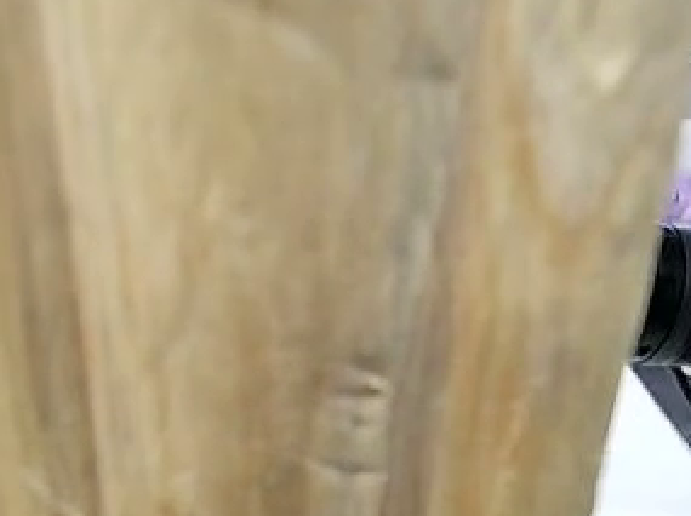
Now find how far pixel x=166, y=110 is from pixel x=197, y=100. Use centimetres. 0.2 cm
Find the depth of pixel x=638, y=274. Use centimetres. 5.1 cm
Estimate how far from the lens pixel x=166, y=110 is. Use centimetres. 4.5 cm
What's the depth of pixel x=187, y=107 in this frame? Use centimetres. 4.5 cm
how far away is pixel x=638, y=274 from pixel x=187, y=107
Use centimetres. 3.1 cm
